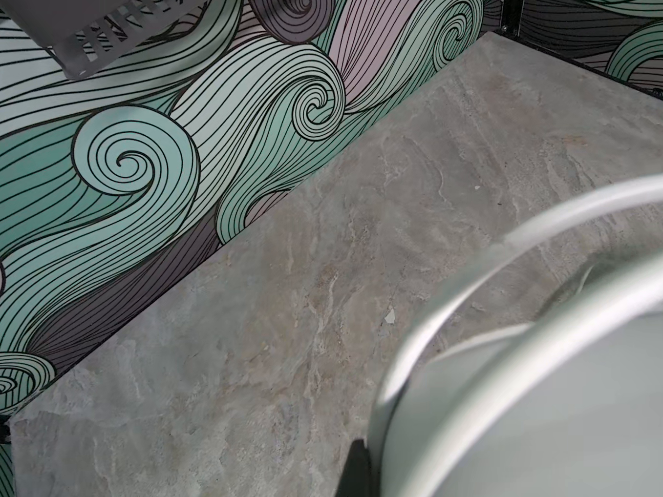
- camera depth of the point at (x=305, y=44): 54.0 cm
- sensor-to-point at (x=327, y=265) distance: 54.1 cm
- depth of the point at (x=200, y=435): 47.1 cm
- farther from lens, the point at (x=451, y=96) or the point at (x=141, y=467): The point at (x=451, y=96)
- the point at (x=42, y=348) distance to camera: 58.8 cm
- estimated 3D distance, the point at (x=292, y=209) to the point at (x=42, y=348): 45.1 cm
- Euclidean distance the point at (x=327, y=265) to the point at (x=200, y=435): 28.7 cm
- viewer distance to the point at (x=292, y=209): 62.5 cm
